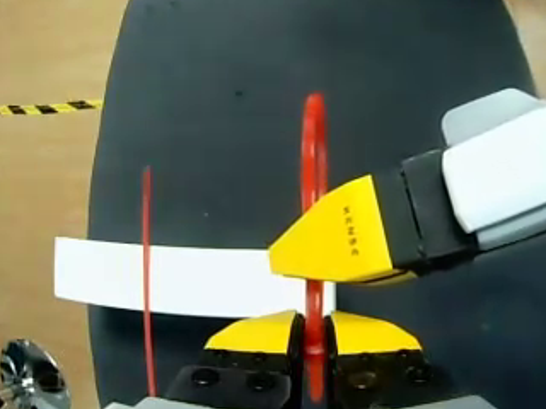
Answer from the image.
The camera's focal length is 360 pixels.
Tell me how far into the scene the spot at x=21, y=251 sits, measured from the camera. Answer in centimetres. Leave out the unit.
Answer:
120.2
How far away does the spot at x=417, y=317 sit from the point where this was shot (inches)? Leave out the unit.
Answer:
16.4
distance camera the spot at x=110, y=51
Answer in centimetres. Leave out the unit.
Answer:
134.0
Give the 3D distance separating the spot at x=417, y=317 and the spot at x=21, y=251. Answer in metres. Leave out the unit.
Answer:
1.436
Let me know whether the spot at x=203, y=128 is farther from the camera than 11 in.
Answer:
yep
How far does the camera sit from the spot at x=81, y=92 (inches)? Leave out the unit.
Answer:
51.5
